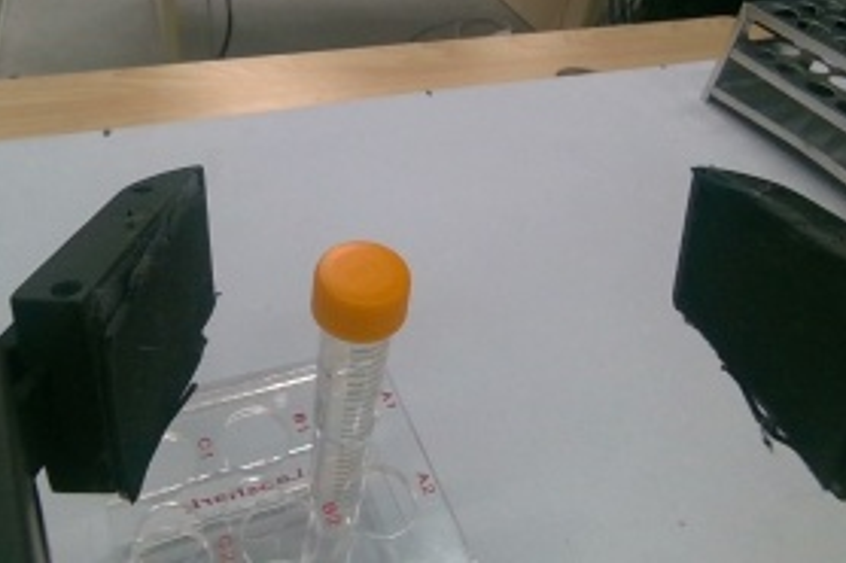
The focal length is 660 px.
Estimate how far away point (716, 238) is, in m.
0.094
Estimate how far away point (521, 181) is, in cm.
37.3
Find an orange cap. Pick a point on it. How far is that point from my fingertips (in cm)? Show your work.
Where the fingertips would meet: pixel (435, 209), depth ≈ 11.2 cm
Orange cap: pixel (360, 272), depth ≈ 14.1 cm
Ahead = object depth - fingertip depth = 14.1 - 11.2 = 2.9 cm
Right of the fingertips ≈ -1.3 cm
Down from the fingertips ≈ 1.4 cm
Straight-line distance = √(ahead² + right² + down²) = √(2.9² + (-1.3)² + 1.4²) = 3.5 cm
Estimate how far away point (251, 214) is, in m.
0.328
